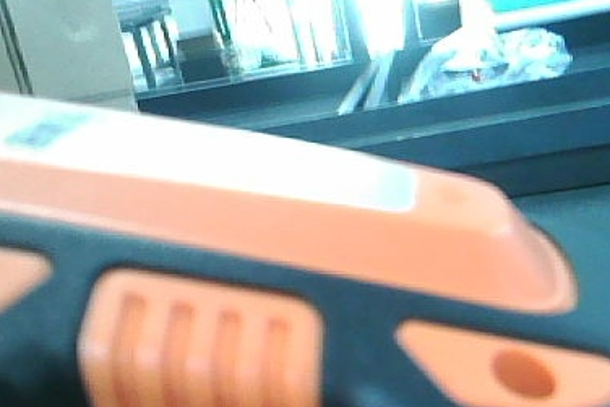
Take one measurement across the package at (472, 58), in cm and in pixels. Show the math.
True span ≈ 28.2 cm
Opposite edges: (417, 68), (564, 42)
Apparent span = sqrt((564 - 417)^2 + (68 - 42)^2) = 149 px
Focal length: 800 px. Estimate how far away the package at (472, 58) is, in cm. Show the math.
Distance from the camera = focal length * true span / apparent span = 800 * 28.2 / 149 = 151.4 cm
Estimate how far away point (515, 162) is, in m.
0.792
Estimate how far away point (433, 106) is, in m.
1.042
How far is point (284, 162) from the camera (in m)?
0.090
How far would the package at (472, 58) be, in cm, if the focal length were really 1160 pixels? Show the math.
Distance from the camera = focal length * true span / apparent span = 1160 * 28.2 / 149 = 219.5 cm
